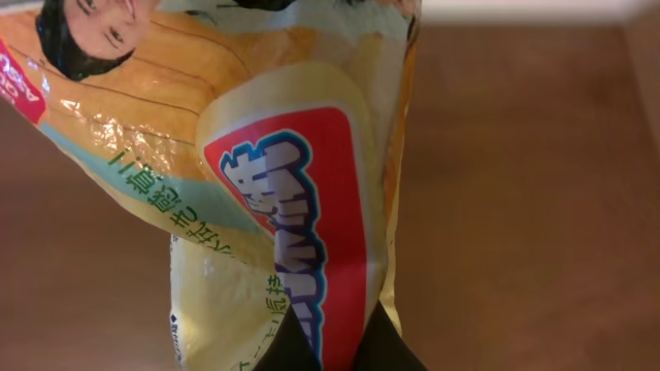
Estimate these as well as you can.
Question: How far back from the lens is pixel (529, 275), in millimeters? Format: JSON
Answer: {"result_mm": 312}

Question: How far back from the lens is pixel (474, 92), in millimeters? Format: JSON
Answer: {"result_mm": 328}

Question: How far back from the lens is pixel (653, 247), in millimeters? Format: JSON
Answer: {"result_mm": 360}

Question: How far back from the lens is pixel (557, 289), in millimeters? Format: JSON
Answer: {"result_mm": 318}

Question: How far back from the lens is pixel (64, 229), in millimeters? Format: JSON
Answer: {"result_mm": 220}

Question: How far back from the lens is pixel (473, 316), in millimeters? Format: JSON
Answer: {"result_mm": 290}

